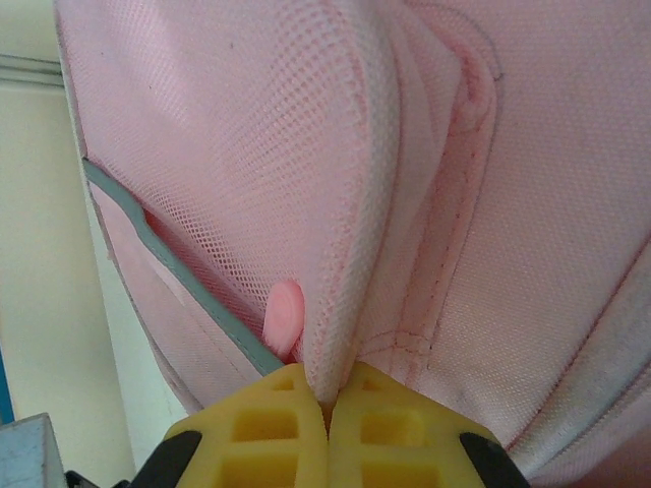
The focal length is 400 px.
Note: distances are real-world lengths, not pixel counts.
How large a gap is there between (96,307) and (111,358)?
0.089 metres

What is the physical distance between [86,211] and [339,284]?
686 millimetres

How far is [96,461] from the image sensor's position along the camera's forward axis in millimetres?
641

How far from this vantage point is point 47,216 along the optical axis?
619mm

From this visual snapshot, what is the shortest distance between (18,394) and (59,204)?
29.0 centimetres

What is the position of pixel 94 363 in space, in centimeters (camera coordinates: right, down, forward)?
(-37.5, 19.5, 64.7)

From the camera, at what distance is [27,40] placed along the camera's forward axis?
0.551 meters

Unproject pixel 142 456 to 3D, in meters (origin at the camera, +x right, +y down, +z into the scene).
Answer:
(-0.268, 0.316, 0.587)

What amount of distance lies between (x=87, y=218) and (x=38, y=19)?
286mm

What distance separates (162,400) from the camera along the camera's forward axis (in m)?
0.479

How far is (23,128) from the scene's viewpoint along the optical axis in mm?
607

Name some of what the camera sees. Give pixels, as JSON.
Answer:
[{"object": "grey-blue trim strip", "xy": [172, 269]}]

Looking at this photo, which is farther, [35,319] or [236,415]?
[35,319]

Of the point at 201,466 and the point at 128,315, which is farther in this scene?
the point at 128,315

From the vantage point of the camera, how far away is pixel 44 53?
1.931 feet

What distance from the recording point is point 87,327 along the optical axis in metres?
0.645

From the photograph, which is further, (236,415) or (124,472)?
(124,472)

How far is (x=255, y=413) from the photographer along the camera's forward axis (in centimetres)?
7.9
